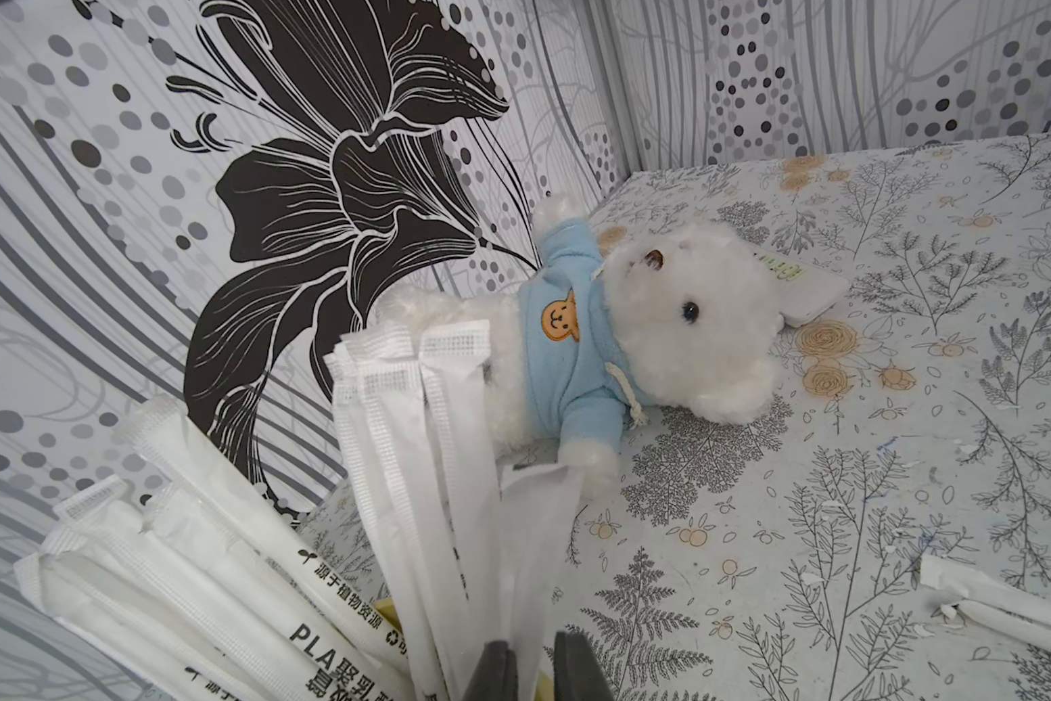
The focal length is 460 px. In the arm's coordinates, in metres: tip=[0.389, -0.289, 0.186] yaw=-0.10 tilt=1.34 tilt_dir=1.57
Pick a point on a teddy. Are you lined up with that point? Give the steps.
Teddy: at (653, 324)
Where the gripper would land if lowered straight down: (529, 655)
Gap right in the picture ≈ 0.051 m
Gap up in the picture ≈ 0.211 m
Picture right, in the arm's axes = (cos(yaw), sin(yaw)) = (cos(-0.10), sin(-0.10)) = (0.995, -0.100)
Picture up, in the arm's axes = (-sin(yaw), cos(yaw)) = (0.100, 0.995)
Move = gap right · picture right + gap up · picture up = 0.051 · (0.995, -0.100) + 0.211 · (0.100, 0.995) = (0.072, 0.205) m
Target = tip + move = (0.389, -0.289) + (0.072, 0.205) = (0.461, -0.084) m
Distance to move = √(0.072² + 0.205²) = 0.217 m
Lined up (within 0.02 m)? 0.217 ≥ 0.02, so no
